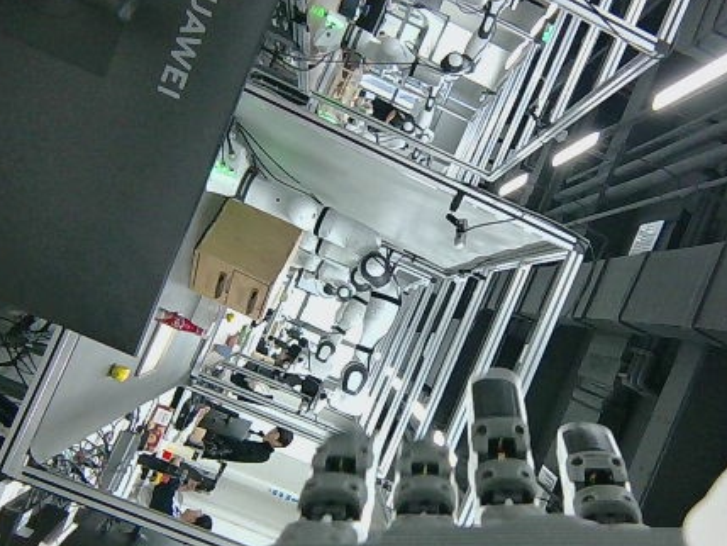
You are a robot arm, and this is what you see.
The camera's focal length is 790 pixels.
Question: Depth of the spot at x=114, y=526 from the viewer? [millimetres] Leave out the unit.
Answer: 2467

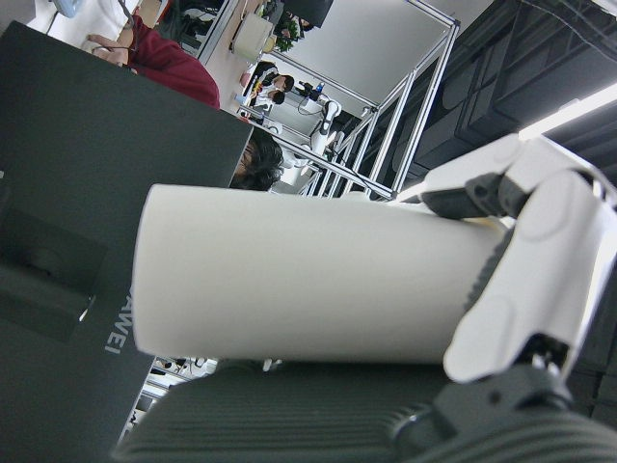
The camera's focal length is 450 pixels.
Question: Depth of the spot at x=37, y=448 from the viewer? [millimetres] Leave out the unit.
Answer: 523

